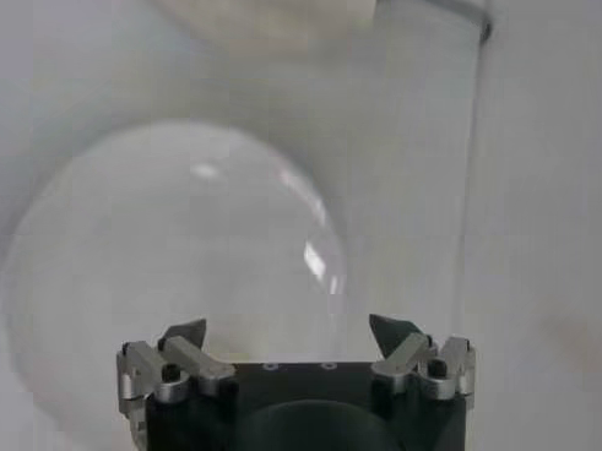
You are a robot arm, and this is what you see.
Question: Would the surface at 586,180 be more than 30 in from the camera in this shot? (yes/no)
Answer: No.

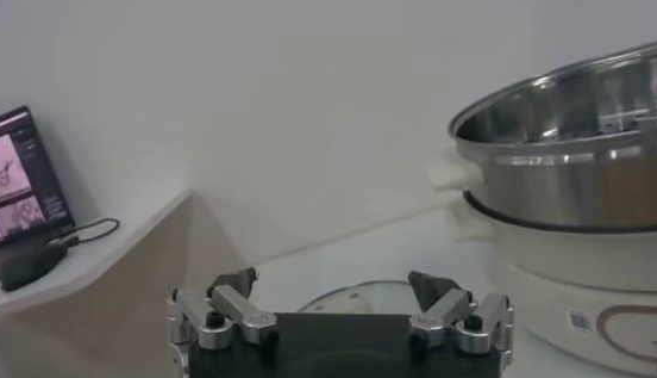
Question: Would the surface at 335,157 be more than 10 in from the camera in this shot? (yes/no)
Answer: Yes.

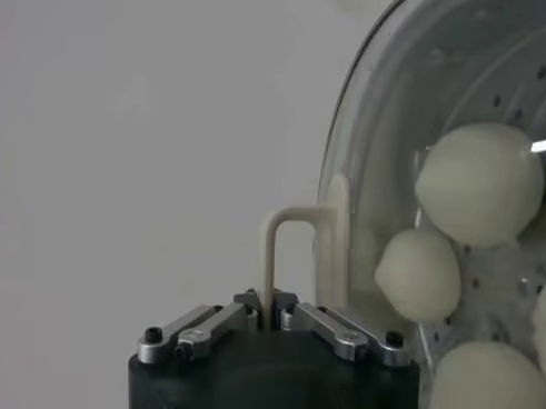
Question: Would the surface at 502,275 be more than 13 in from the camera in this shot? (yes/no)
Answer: No.

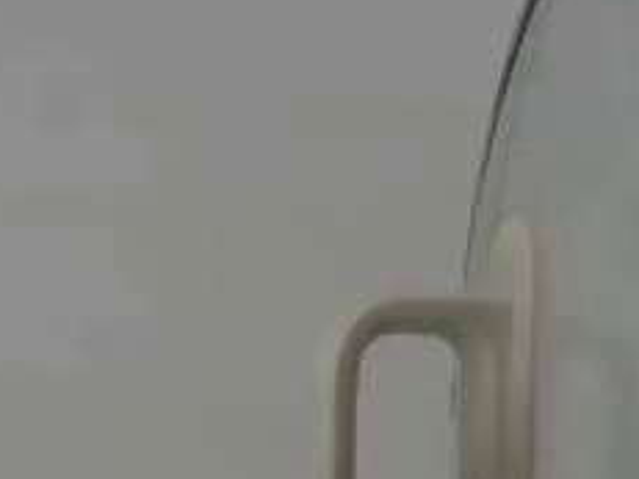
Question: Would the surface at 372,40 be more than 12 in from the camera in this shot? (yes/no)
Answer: Yes.

